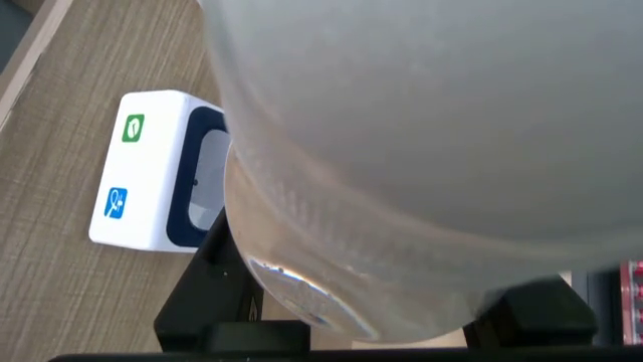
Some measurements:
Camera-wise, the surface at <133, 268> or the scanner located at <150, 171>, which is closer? The scanner located at <150, 171>
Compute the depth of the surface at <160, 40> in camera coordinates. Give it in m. 0.221 meters
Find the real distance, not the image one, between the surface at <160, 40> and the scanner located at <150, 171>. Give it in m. 0.104 meters
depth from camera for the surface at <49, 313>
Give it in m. 0.177 meters
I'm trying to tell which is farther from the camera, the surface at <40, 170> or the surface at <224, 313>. The surface at <40, 170>
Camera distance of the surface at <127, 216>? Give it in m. 0.174 meters
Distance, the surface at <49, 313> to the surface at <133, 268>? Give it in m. 0.046 meters
